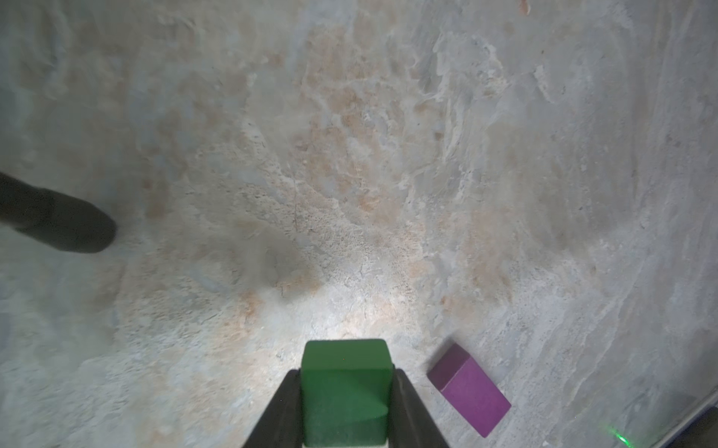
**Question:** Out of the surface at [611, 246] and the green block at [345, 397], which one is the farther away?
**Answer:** the surface at [611, 246]

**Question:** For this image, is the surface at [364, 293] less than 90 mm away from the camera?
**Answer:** no

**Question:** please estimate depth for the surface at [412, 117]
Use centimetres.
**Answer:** 13.6 cm

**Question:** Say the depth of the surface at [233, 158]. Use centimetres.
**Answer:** 11.1 cm

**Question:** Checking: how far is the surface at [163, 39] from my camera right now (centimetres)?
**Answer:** 9.8 cm

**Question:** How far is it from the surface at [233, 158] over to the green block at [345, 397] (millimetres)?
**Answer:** 99 mm

